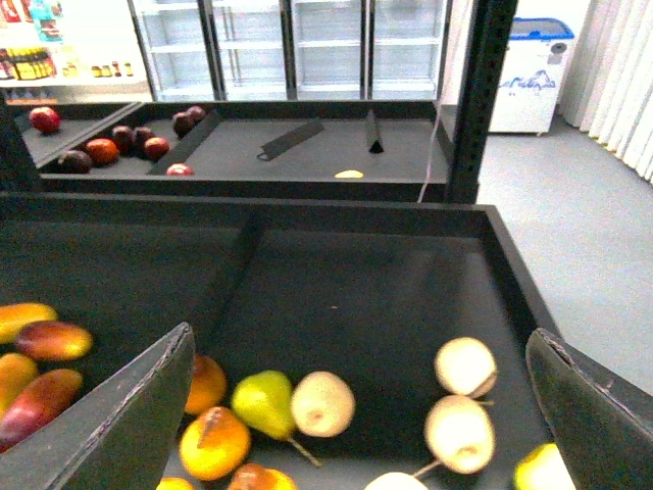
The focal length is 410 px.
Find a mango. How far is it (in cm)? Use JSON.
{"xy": [48, 339], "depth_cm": 60.3}
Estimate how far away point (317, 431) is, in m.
0.477
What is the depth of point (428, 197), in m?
0.973
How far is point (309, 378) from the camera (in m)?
0.518
